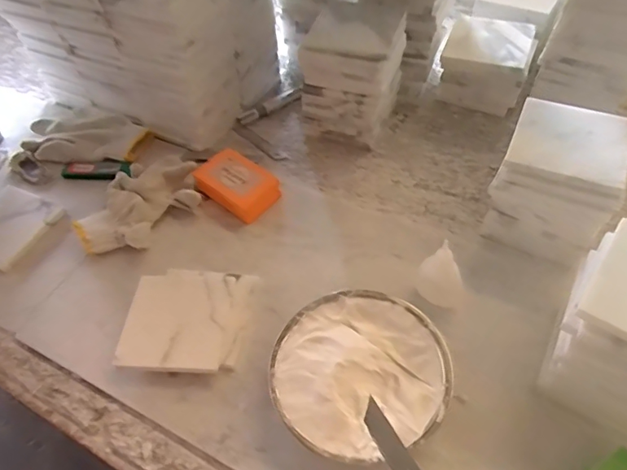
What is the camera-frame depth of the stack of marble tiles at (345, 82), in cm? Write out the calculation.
Edge pixels: (361, 2), (362, 143)
Actual size across the line of sight: about 18.1 cm
Apparent size = sqrt((362 - 361)^2 + (143 - 2)^2) = 141 px
Focal length: about 490 px
Distance from the camera = focal length * actual size / apparent size = 490 * 18.1 / 141 = 62.9 cm
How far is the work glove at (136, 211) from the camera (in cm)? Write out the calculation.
Edge pixels: (84, 248), (196, 162)
Actual size across the line of sight: about 16.9 cm
Apparent size = sqrt((196 - 84)^2 + (248 - 162)^2) = 141 px
Distance from the camera = focal length * actual size / apparent size = 490 * 16.9 / 141 = 58.7 cm
